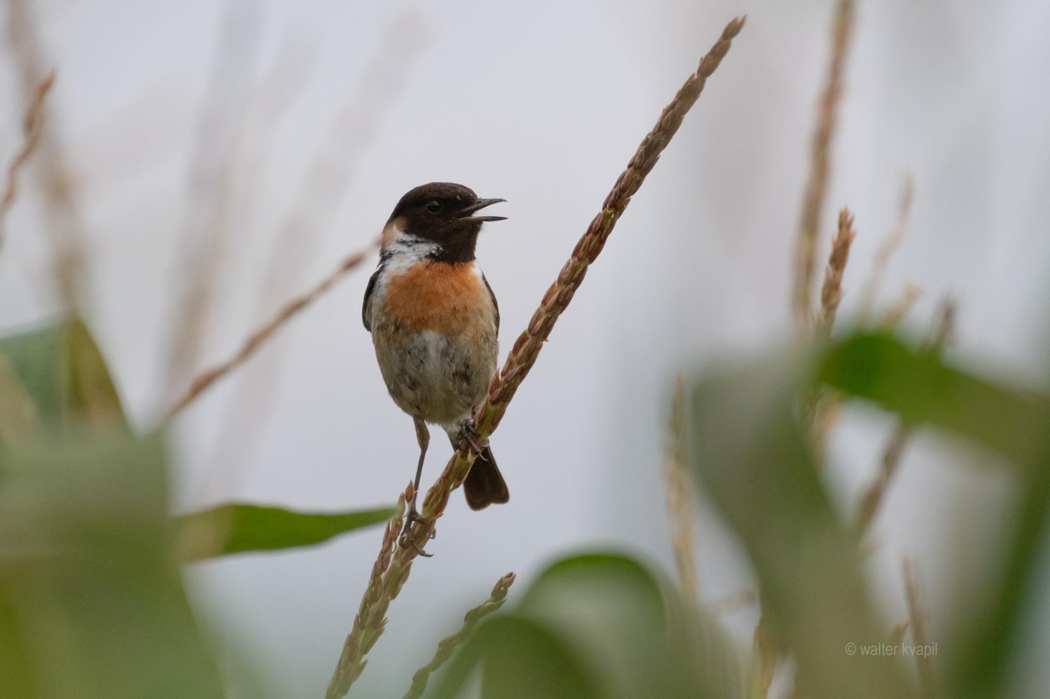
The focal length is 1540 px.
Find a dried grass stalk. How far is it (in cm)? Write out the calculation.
Position in the image: (901, 433)
Endpoints: (861, 532), (953, 304)
Size in pixels = √((953 − 861)² + (532 − 304)²) = 246 px
Real size ≈ 8.8 cm
Distance from the camera = focal length × real size ÷ size in pixels = 1540 × 8.8 ÷ 246 = 55.1 cm
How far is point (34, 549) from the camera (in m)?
0.475
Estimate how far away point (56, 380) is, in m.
0.597
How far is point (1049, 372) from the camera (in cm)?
47.3
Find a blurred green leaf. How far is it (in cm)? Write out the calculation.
Position in the image: (264, 528)
Endpoints: (177, 536), (392, 515)
Size in pixels = √((392 − 177)² + (536 − 515)²) = 216 px
Real size ≈ 8.1 cm
Distance from the camera = focal length × real size ÷ size in pixels = 1540 × 8.1 ÷ 216 = 57.8 cm
